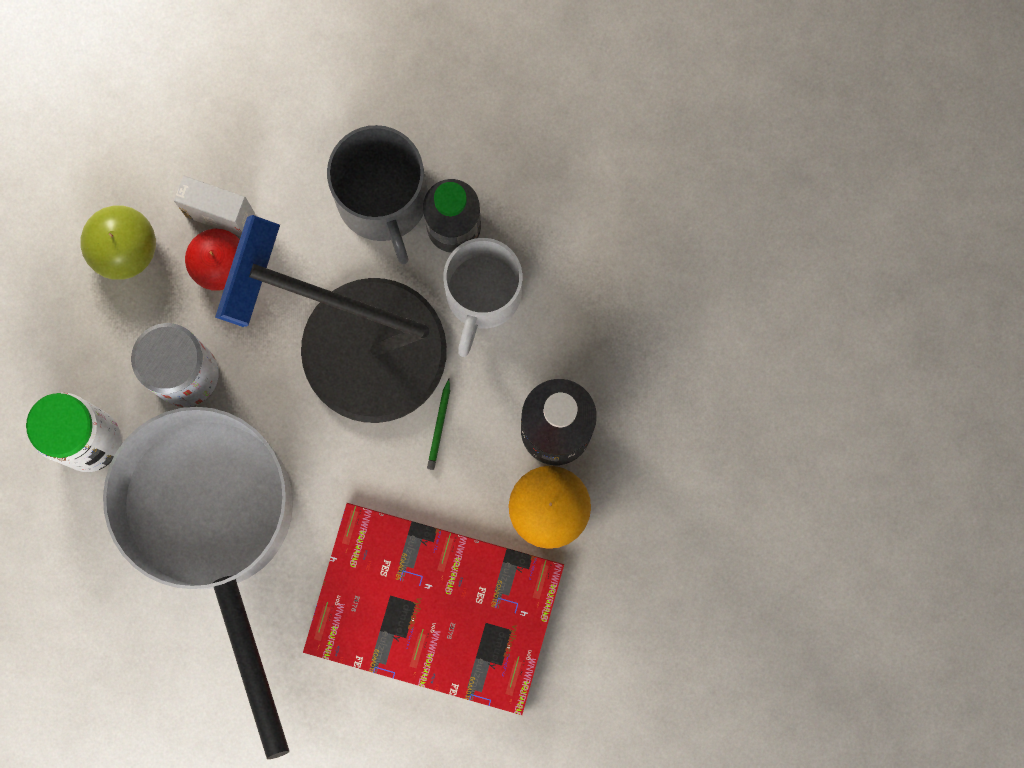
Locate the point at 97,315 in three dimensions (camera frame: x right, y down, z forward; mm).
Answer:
(-408, -67, 2119)

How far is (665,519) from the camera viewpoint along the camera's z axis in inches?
82.51

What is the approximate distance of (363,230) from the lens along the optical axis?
208.8 cm

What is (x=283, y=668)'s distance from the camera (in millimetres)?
2078

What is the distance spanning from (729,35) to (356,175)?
0.399m

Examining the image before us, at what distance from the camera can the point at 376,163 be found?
2134 millimetres

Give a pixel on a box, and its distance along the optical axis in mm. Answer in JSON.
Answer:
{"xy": [213, 205], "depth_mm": 2050}

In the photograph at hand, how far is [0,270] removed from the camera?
2124mm

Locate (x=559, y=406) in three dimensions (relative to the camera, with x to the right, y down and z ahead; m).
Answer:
(0.042, 0.020, 1.918)

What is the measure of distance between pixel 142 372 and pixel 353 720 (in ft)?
1.290

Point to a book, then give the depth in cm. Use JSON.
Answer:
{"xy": [434, 608], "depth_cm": 206.5}

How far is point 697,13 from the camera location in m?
2.157

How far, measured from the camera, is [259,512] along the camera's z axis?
6.863 feet

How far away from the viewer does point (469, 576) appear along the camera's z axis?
206.8 centimetres

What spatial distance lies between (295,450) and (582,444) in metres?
0.307

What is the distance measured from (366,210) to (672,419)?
36.6 cm
